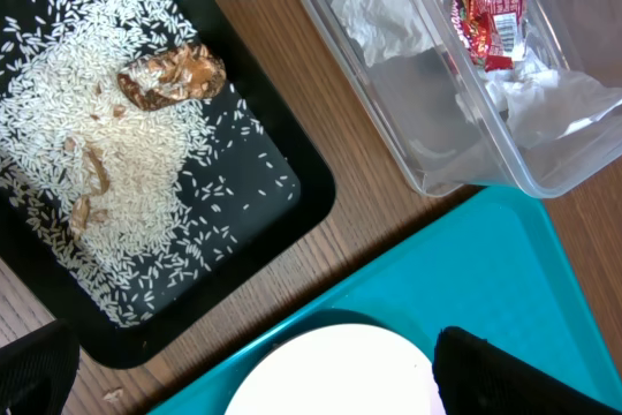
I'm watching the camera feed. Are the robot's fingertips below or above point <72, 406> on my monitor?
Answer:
above
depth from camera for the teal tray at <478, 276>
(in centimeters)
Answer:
approx. 31.7 cm
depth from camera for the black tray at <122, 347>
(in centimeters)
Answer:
approx. 24.1 cm
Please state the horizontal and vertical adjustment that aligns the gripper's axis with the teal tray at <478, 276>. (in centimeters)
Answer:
18.8 cm right; 11.9 cm down
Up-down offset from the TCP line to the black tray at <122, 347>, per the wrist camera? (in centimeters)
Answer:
11.4 cm down
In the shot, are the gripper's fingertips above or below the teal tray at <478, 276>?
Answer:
below
